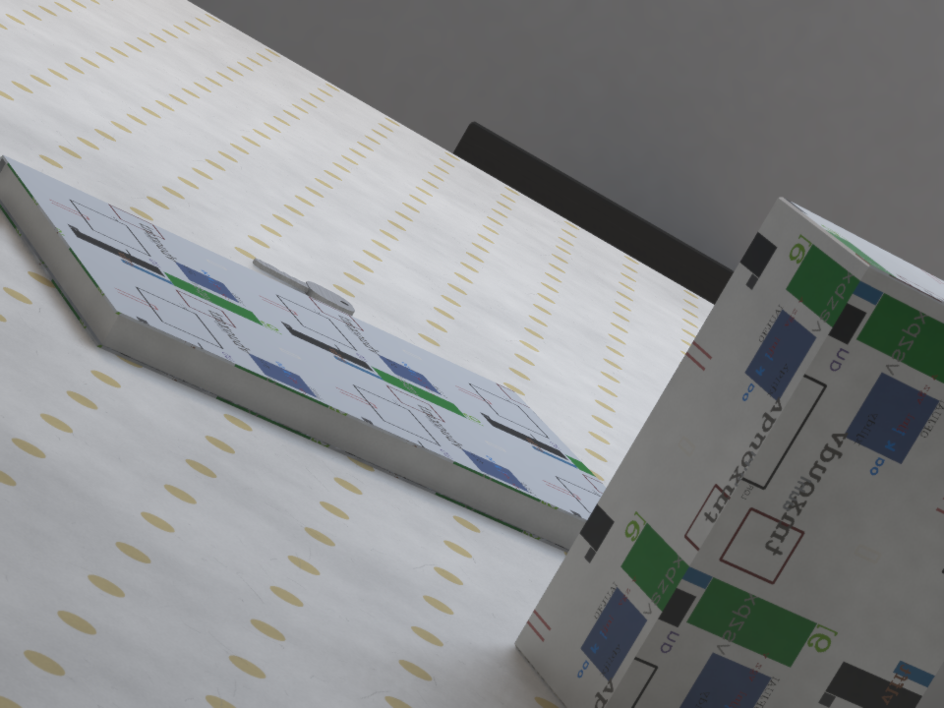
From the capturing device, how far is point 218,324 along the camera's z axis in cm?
117.8

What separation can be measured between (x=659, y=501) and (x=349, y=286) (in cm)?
47.5

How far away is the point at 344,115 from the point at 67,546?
110.0cm

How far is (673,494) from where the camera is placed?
3.298ft

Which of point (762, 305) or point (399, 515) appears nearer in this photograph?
point (762, 305)

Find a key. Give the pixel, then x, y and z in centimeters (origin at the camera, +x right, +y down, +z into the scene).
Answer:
(309,288), at (-6.6, -2.7, 139.7)

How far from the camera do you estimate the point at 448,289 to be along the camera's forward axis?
1.601 m

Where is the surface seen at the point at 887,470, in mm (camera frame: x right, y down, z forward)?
(121, 34, 996)

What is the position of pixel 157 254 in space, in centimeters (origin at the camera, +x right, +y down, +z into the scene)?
(-11.3, -3.6, 123.5)

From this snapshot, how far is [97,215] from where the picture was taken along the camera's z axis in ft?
4.071

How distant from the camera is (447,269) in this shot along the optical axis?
165.3cm

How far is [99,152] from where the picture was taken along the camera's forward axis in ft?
4.733

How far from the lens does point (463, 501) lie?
118.7 centimetres

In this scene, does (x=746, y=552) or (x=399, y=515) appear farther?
(x=399, y=515)

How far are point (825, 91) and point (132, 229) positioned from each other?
356.4 cm

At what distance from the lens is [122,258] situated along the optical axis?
3.921 ft

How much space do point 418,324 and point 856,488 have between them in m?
0.497
